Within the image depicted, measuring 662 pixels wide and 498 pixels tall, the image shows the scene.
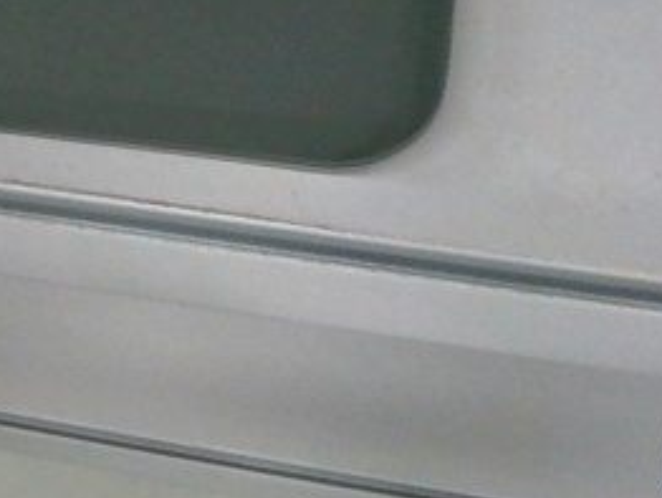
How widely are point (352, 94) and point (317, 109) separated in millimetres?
12

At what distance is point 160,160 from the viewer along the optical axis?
0.303m

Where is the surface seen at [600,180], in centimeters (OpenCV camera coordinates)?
(7.6, -2.0, 30.8)

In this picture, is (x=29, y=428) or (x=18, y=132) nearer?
(x=18, y=132)

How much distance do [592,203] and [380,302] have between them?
2.61 inches

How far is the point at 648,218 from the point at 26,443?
0.395 meters

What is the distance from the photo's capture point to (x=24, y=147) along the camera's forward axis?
30.3 cm

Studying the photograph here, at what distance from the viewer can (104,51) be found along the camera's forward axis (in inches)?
12.51

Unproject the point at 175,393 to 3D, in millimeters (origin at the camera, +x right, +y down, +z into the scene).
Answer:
(-87, 81, 565)

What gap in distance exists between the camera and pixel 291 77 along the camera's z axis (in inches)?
12.39

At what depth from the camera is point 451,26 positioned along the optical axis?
1.059 feet

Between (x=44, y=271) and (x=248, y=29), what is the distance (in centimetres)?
10.1

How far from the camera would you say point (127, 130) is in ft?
0.994

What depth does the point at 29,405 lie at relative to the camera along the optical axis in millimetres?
563

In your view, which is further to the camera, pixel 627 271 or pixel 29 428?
pixel 29 428

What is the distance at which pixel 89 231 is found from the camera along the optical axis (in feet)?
0.968

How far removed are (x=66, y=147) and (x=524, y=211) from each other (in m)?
0.136

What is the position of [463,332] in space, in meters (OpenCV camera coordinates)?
(0.037, 0.024, 0.305)

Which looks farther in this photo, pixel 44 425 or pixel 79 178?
pixel 44 425

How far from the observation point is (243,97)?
12.21 inches

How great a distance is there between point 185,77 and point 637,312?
0.147 meters
